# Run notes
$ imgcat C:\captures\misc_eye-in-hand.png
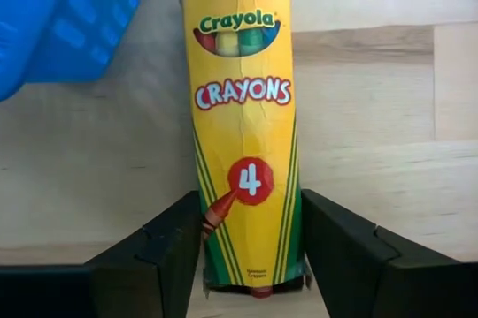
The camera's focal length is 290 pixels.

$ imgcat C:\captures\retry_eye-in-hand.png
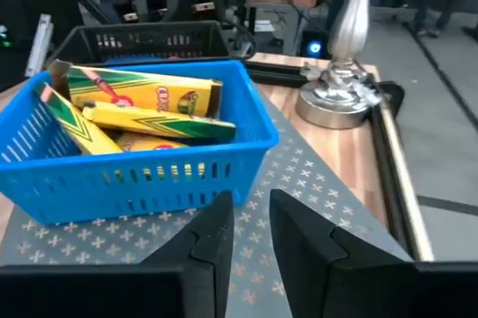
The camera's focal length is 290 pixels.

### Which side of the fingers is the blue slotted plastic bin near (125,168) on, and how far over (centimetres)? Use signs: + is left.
6.4

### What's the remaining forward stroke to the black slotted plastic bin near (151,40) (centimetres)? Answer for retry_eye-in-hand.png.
25.7

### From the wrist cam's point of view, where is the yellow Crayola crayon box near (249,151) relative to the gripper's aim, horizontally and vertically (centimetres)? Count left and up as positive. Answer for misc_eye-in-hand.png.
0.5, 2.7

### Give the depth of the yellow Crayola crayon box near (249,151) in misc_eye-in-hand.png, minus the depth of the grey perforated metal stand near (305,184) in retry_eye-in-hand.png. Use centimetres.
-11.6

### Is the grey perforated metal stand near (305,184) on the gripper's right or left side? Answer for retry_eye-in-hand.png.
right

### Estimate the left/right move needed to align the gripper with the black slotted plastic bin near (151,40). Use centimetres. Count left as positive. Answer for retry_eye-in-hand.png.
10.0

